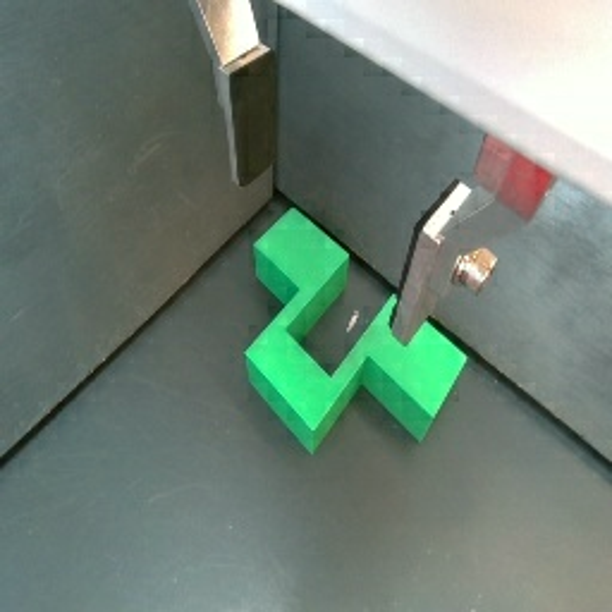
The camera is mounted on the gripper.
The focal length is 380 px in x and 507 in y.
How far is the surface at (x=409, y=371) to the surface at (x=438, y=443)?
a) 0.045 meters
b) 0.028 meters
c) 0.074 meters
d) 0.120 meters
Answer: a) 0.045 meters
Check: the surface at (x=409, y=371) nearer than 0.53 meters to camera?
a) No
b) Yes
Answer: b) Yes
Please tell me the depth of the surface at (x=438, y=443) as seen from the camera.
a) 0.253 meters
b) 0.131 meters
c) 0.942 meters
d) 0.488 meters
Answer: a) 0.253 meters
Out of the surface at (x=519, y=80) and the surface at (x=441, y=488), which one is the farther away?
a) the surface at (x=441, y=488)
b) the surface at (x=519, y=80)
Answer: a) the surface at (x=441, y=488)
the depth at the surface at (x=25, y=405)?
a) 0.403 meters
b) 0.242 meters
Answer: b) 0.242 meters
Guess how far the surface at (x=249, y=271) is from the lens.
a) 0.318 meters
b) 0.154 meters
Answer: a) 0.318 meters
